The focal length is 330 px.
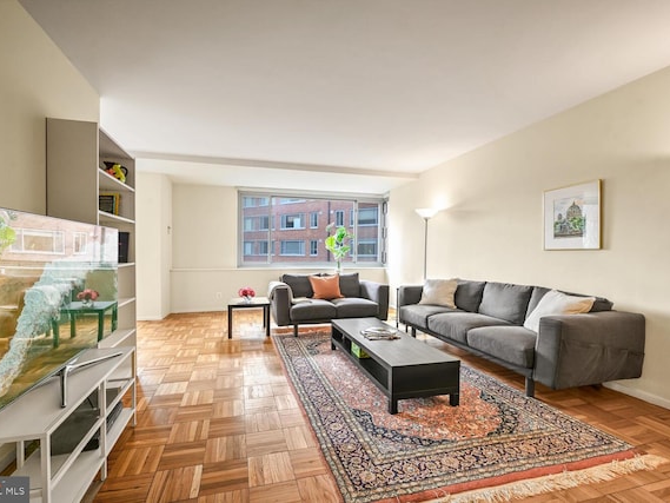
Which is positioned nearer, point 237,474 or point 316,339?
point 237,474

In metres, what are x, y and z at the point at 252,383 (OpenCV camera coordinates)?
(-0.69, 1.09, 2.71)

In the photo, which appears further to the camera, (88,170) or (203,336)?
(203,336)

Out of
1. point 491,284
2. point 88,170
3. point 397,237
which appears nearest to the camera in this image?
point 88,170

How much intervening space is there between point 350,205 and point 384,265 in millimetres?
1441

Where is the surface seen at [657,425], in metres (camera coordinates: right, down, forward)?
(2.03, 1.10, 2.14)

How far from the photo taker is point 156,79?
2.47 metres

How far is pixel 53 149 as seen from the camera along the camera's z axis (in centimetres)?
190

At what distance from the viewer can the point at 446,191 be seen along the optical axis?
4776 millimetres

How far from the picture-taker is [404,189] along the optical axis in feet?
19.6

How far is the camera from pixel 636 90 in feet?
8.42

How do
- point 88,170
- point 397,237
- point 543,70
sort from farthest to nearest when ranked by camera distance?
point 397,237, point 543,70, point 88,170

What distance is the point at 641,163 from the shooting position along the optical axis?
2.54 metres

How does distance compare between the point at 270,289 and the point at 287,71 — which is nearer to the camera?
the point at 287,71

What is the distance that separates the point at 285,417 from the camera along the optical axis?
2.16m

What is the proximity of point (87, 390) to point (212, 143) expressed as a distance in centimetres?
320

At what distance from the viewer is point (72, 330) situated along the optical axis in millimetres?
1495

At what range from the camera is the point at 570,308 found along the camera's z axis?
8.54 ft

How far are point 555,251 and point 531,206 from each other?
523 millimetres

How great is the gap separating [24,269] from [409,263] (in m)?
5.18

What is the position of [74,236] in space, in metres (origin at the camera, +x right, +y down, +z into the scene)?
(-1.25, -0.07, 1.53)

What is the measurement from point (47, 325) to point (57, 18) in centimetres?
173

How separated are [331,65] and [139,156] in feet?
10.3
